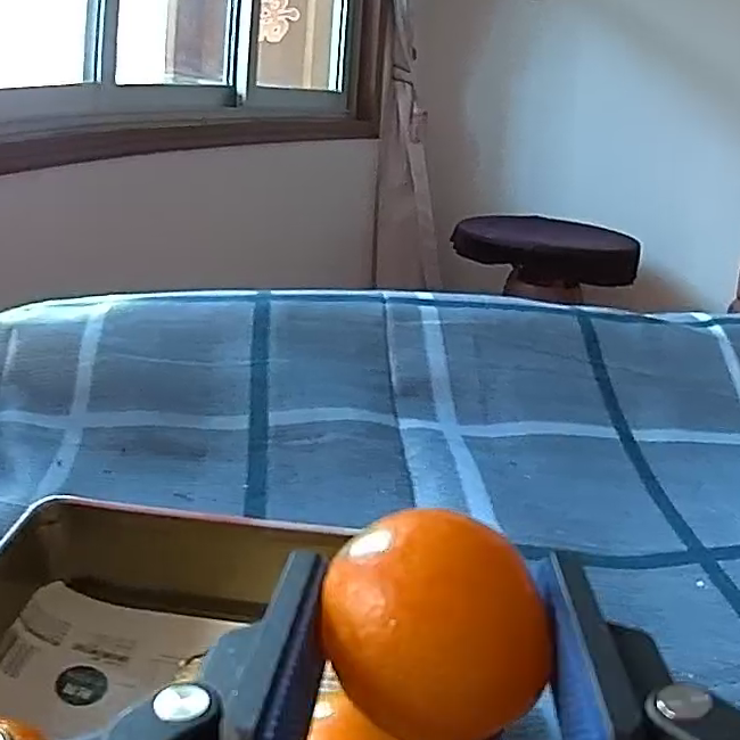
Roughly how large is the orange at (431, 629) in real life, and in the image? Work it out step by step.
True size ≈ 3.3 cm
Endpoints: (339, 678), (531, 578)
Apparent size = √((531 - 339)² + (678 - 578)²) = 216 px
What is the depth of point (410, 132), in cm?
231.9
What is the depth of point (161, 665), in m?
0.21
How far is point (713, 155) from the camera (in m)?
2.24
